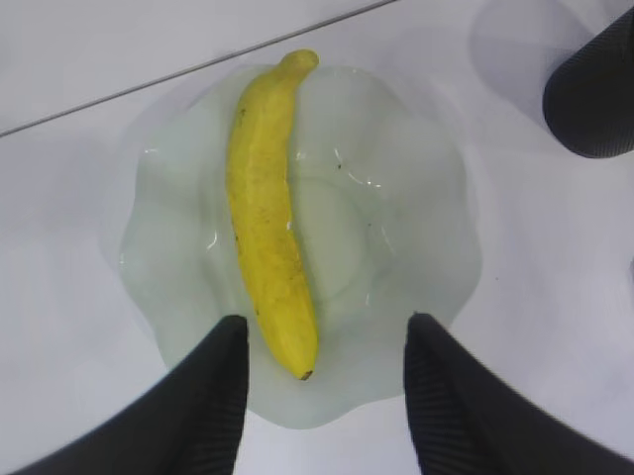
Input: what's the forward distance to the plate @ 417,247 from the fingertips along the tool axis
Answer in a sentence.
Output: The gripper's remaining advance to be level with the plate @ 417,247 is 211 millimeters.
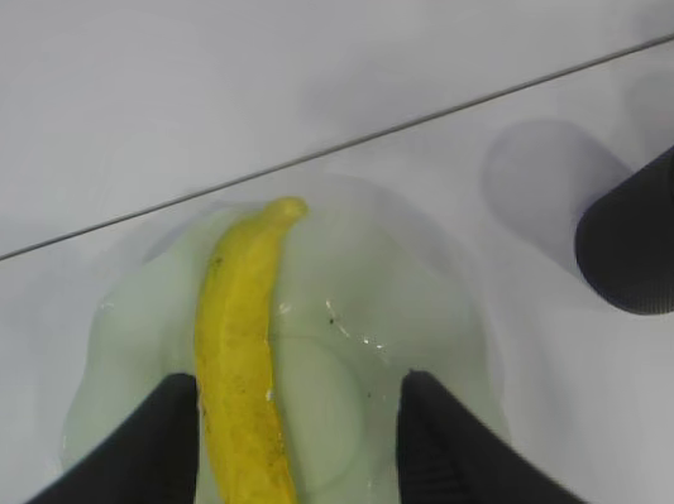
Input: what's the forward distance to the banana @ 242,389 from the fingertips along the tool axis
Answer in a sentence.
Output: The gripper's remaining advance to be level with the banana @ 242,389 is 175 millimeters.
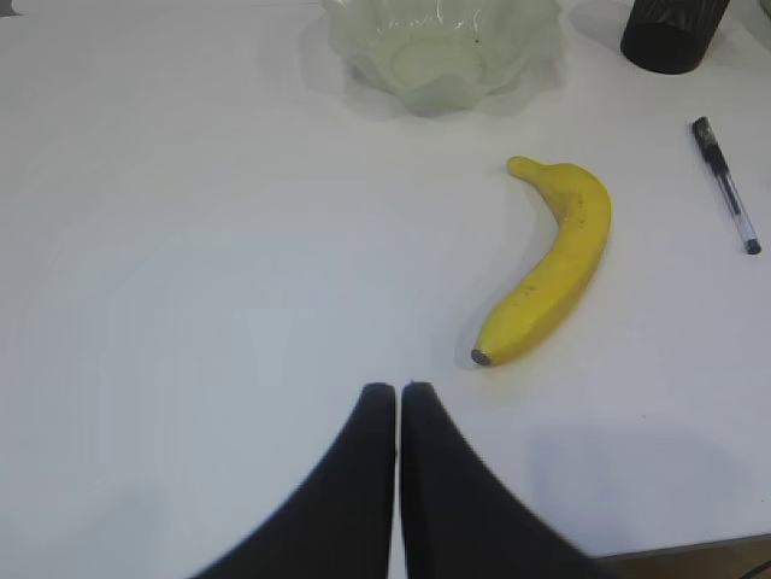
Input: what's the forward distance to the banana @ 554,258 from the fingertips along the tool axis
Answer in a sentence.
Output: The gripper's remaining advance to be level with the banana @ 554,258 is 265 millimeters.
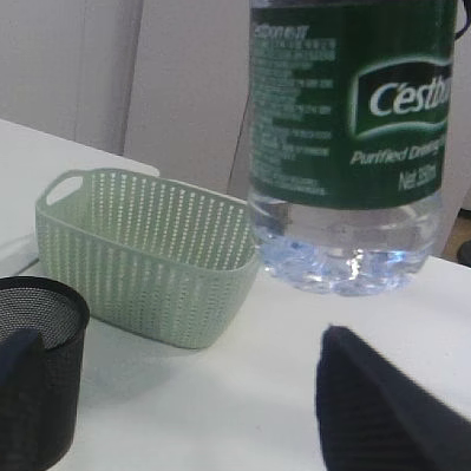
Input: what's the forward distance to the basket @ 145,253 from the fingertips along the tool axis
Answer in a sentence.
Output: The gripper's remaining advance to be level with the basket @ 145,253 is 329 millimeters.
